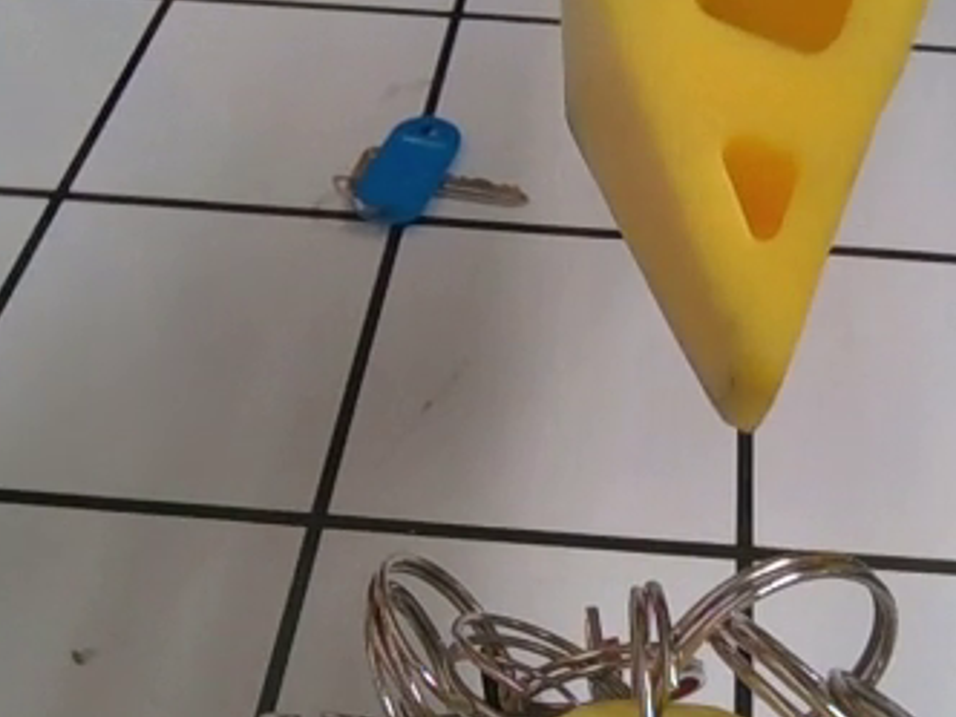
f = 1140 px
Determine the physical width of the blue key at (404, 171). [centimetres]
2.2 centimetres
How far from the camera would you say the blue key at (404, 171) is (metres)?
0.334 metres
